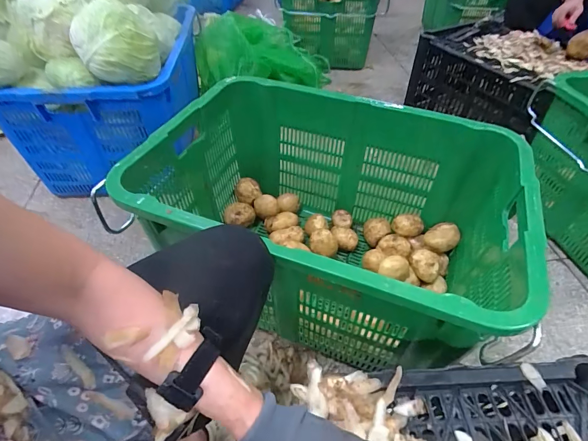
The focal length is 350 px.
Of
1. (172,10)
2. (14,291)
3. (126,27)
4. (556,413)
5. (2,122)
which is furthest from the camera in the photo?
(172,10)

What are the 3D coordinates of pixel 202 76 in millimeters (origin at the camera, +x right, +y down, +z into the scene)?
(-367, -576, 1396)

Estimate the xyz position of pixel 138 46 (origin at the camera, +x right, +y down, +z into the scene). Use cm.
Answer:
(-36.2, -40.5, 81.1)

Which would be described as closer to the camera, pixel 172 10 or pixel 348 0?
pixel 172 10

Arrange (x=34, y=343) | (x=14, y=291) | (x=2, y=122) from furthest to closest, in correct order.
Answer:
(x=2, y=122) → (x=34, y=343) → (x=14, y=291)

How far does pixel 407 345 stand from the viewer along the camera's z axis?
0.567m

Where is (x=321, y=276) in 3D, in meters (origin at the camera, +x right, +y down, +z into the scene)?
(0.038, 0.076, 0.470)

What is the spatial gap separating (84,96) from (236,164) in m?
0.403

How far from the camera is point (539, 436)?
0.400 m

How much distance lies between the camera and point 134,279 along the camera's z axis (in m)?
0.335

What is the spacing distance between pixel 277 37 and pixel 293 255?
166.5 centimetres

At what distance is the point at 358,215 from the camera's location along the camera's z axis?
996 millimetres

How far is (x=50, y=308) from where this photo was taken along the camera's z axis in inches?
11.74

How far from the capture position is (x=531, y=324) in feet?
1.360

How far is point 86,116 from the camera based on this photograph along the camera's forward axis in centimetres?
86.9

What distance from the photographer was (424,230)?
0.907 meters

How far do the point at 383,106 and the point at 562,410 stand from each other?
62.5 cm

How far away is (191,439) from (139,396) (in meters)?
0.251

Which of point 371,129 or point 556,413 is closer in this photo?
point 556,413

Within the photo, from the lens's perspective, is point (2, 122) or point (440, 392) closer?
point (440, 392)

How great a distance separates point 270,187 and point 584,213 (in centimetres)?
83.7

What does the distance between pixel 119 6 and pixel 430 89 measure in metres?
1.313

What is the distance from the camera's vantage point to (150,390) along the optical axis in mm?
333
